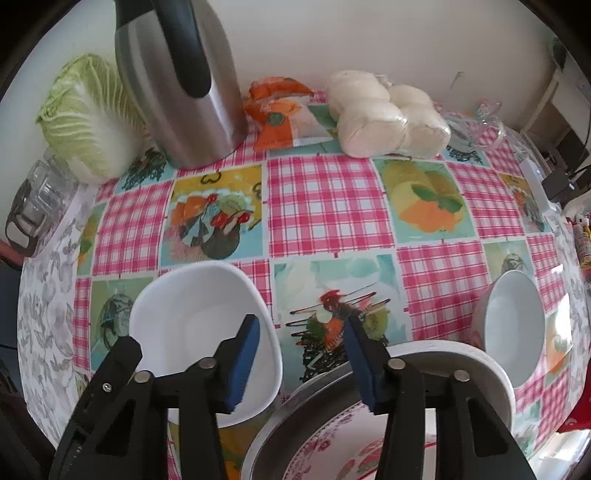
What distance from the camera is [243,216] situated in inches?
8.86

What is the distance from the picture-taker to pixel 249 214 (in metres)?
0.226

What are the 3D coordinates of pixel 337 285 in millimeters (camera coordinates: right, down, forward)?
(34, 22, 200)

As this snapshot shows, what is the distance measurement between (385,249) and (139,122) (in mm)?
370

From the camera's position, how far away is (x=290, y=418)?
0.118 meters

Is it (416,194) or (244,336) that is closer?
(244,336)

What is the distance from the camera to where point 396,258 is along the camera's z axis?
0.207 meters

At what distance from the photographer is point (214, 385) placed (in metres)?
0.068

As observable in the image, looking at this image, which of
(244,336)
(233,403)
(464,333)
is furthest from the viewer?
(464,333)

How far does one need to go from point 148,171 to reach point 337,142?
0.875 ft

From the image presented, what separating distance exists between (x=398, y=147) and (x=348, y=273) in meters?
0.166

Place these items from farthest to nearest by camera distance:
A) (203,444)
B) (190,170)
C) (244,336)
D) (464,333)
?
(190,170) → (464,333) → (244,336) → (203,444)

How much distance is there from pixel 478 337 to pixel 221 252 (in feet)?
0.810

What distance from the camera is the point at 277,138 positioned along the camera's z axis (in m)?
0.228

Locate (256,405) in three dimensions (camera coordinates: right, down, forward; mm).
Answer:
(-26, 87, 115)

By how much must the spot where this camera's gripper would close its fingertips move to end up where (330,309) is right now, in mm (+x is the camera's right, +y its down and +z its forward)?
(26, 6, 64)

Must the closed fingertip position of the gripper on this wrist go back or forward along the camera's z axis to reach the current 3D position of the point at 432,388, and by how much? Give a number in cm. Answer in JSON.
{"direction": "back", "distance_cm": 6.4}

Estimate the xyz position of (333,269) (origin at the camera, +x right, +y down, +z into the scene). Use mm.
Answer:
(31, 8, 205)

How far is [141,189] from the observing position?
0.807ft

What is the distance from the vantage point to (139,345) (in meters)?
0.106

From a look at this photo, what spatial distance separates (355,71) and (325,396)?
353 mm

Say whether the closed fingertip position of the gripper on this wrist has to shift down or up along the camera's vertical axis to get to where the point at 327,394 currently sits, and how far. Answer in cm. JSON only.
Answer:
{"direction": "down", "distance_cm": 4.6}

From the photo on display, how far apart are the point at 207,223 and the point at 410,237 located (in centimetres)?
21.0

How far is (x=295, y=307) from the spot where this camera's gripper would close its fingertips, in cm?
6.6

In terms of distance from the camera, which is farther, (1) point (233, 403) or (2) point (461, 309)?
(2) point (461, 309)

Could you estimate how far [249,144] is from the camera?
0.262 m
